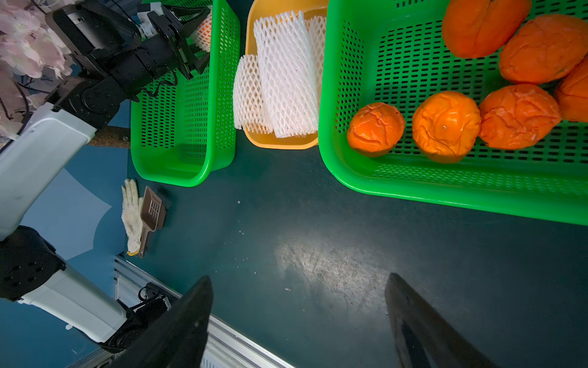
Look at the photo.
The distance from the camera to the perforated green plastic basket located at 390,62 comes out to 0.301 m.
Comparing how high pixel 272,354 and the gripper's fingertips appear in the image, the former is lower.
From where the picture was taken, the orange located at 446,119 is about 0.227 m away.
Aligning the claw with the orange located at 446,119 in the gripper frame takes 0.165 m right and 0.036 m up.
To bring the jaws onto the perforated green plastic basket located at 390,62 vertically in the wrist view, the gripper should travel 0.089 m up.
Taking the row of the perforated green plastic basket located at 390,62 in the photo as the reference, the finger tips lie below it.
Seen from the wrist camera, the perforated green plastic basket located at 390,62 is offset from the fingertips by 0.138 m right.
